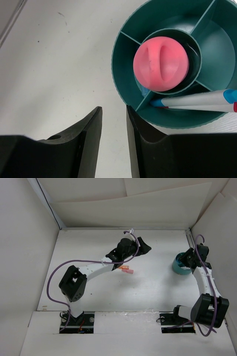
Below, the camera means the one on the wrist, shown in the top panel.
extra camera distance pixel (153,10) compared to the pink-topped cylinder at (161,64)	2.8 in
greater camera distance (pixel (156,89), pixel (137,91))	pixel (137,91)
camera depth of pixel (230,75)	7.3 in
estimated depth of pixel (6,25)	18.2 in
